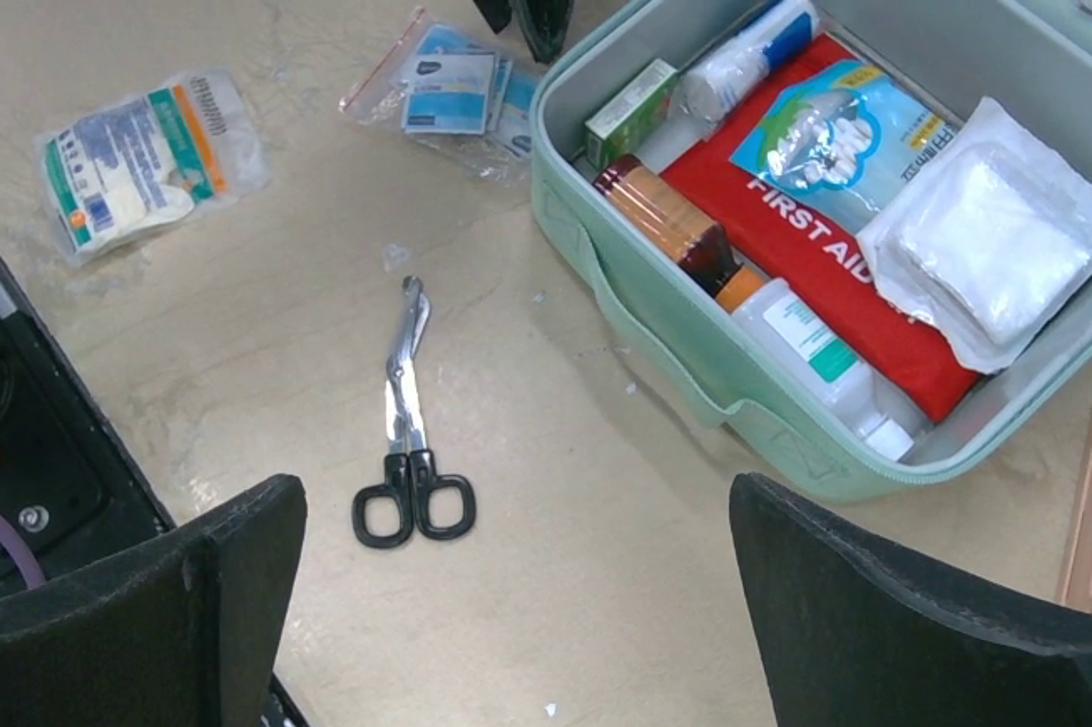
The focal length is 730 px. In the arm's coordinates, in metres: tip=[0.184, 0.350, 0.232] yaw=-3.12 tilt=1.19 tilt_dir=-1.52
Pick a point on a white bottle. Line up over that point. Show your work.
White bottle: pixel (773, 316)
Spot straight below the gripper: (547, 571)
Gap right in the image ~ 0.106 m
Gap up in the image ~ 0.112 m
Image right, in the arm's axes = (cos(yaw), sin(yaw)) = (cos(-3.12), sin(-3.12)) = (-1.000, -0.022)
Image up, in the arm's axes = (-sin(yaw), cos(yaw)) = (0.022, -1.000)
Move = gap right * image right + gap up * image up = 0.106 * (-1.000, -0.022) + 0.112 * (0.022, -1.000) = (-0.104, -0.114) m
Goal = tip + move = (0.184, 0.350) + (-0.104, -0.114) = (0.080, 0.236) m
Length of the move = sqrt((-0.104)**2 + (-0.114)**2) = 0.154 m
Lined up to begin with (within 0.02 m)? 0.154 >= 0.02, so no
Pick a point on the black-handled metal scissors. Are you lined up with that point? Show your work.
Black-handled metal scissors: pixel (413, 480)
Spot straight below the gripper: (547, 571)
Gap right in the image ~ -0.068 m
Gap up in the image ~ 0.045 m
Image right, in the arm's axes = (cos(yaw), sin(yaw)) = (cos(-3.12), sin(-3.12)) = (-1.000, -0.022)
Image up, in the arm's axes = (-sin(yaw), cos(yaw)) = (0.022, -1.000)
Move = gap right * image right + gap up * image up = -0.068 * (-1.000, -0.022) + 0.045 * (0.022, -1.000) = (0.069, -0.044) m
Goal = tip + move = (0.184, 0.350) + (0.069, -0.044) = (0.253, 0.306) m
Length of the move = sqrt(0.069**2 + (-0.044)**2) = 0.082 m
Lined up (within 0.02 m)? 0.082 >= 0.02, so no
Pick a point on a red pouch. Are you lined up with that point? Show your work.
Red pouch: pixel (788, 238)
Spot straight below the gripper: (547, 571)
Gap right in the image ~ 0.127 m
Gap up in the image ~ 0.167 m
Image right, in the arm's axes = (cos(yaw), sin(yaw)) = (cos(-3.12), sin(-3.12)) = (-1.000, -0.022)
Image up, in the arm's axes = (-sin(yaw), cos(yaw)) = (0.022, -1.000)
Move = gap right * image right + gap up * image up = 0.127 * (-1.000, -0.022) + 0.167 * (0.022, -1.000) = (-0.123, -0.170) m
Goal = tip + move = (0.184, 0.350) + (-0.123, -0.170) = (0.061, 0.180) m
Length of the move = sqrt((-0.123)**2 + (-0.170)**2) = 0.210 m
Lined up (within 0.02 m)? 0.210 >= 0.02, so no
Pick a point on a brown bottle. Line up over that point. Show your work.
Brown bottle: pixel (674, 224)
Spot straight below the gripper: (547, 571)
Gap right in the image ~ 0.063 m
Gap up in the image ~ 0.159 m
Image right, in the arm's axes = (cos(yaw), sin(yaw)) = (cos(-3.12), sin(-3.12)) = (-1.000, -0.022)
Image up, in the arm's axes = (-sin(yaw), cos(yaw)) = (0.022, -1.000)
Move = gap right * image right + gap up * image up = 0.063 * (-1.000, -0.022) + 0.159 * (0.022, -1.000) = (-0.060, -0.160) m
Goal = tip + move = (0.184, 0.350) + (-0.060, -0.160) = (0.124, 0.190) m
Length of the move = sqrt((-0.060)**2 + (-0.160)**2) = 0.171 m
Lined up to begin with (within 0.02 m)? 0.171 >= 0.02, so no
